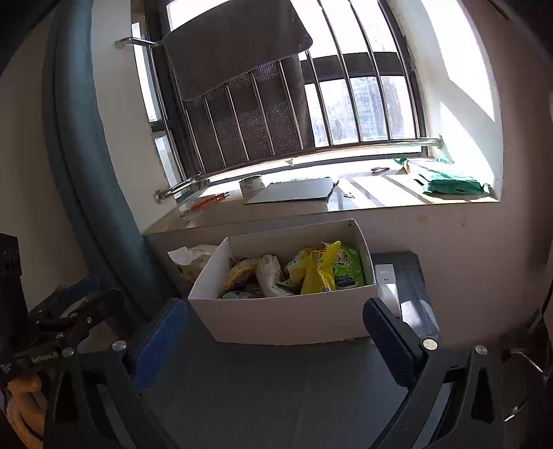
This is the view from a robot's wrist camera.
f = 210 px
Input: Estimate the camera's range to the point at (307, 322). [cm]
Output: roughly 29.0cm
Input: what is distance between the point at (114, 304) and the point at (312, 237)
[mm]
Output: roughly 380mm
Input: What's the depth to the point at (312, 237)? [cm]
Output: roughly 44.1cm
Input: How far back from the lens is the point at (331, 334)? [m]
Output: roughly 0.301m
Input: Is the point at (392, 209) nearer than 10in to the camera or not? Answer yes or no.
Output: no
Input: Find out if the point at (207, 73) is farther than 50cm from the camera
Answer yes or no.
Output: yes
